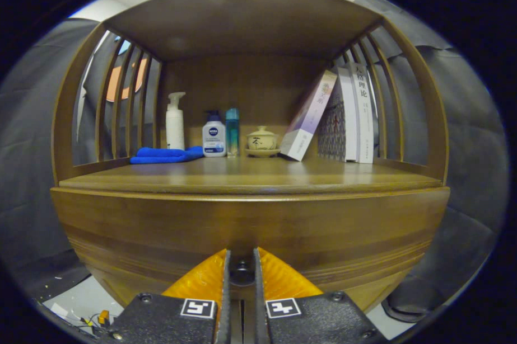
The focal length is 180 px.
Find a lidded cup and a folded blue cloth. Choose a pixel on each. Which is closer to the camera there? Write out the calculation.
Lidded cup: pixel (262, 140), depth ≈ 40.0 cm
Folded blue cloth: pixel (165, 155), depth ≈ 35.8 cm
Depths: 35.8 < 40.0
Closer: folded blue cloth
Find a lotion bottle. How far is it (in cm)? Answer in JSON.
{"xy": [214, 135], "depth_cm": 44.5}
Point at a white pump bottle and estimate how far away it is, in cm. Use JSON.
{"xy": [175, 122], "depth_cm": 40.0}
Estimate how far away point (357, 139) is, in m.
0.306
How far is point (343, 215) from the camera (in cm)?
13.7
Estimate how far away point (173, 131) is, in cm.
40.4
